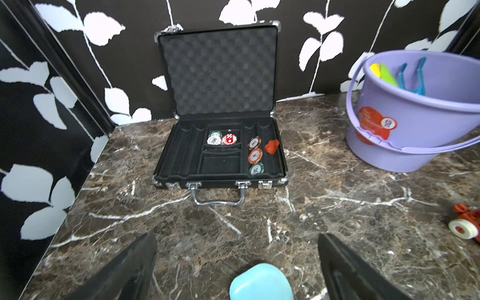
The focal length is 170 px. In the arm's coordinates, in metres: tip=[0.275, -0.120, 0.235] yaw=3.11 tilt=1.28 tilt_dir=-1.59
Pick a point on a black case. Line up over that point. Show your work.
Black case: pixel (220, 65)
Spot straight below the gripper: (244, 299)
Error right in the image ≈ -0.041 m
Error up in the image ≈ 0.415 m
Image right, in the arm's axes = (cos(yaw), sin(yaw)) = (cos(3.11), sin(3.11)) = (-1.000, 0.032)
Image up, in the arm's axes = (-sin(yaw), cos(yaw)) = (-0.032, -1.000)
Move = error right * image right + error up * image up = -0.041 * (-1.000, 0.032) + 0.415 * (-0.032, -1.000) = (0.028, -0.416) m
New position = tip + move = (0.275, -0.120) + (0.028, -0.416) = (0.303, -0.536) m
Distance to move = sqrt(0.028^2 + (-0.416)^2) = 0.417 m
Lined up to begin with (within 0.02 m)? 0.417 >= 0.02, so no
